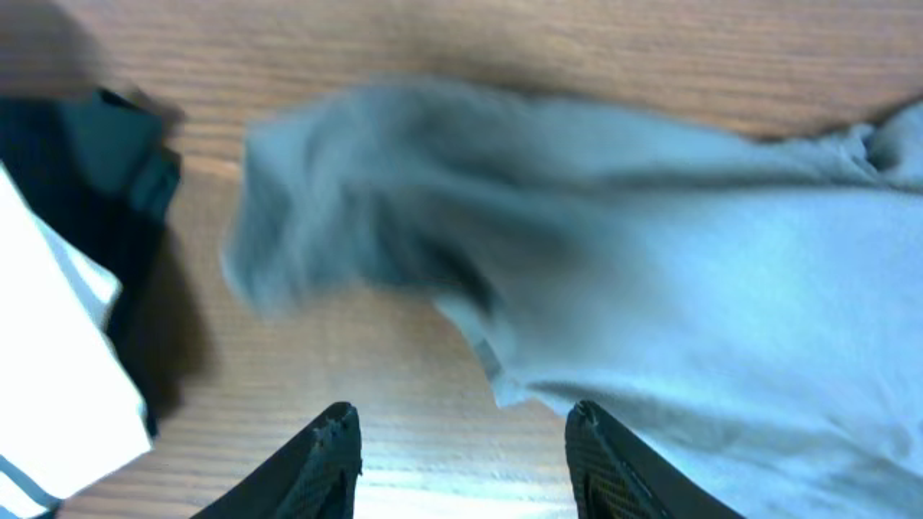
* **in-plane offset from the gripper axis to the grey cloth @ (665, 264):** 114 millimeters right, then 47 millimeters down
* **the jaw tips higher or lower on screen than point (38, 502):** higher
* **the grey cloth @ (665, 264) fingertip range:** 207 millimeters
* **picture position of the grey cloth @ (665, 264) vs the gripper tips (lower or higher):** higher
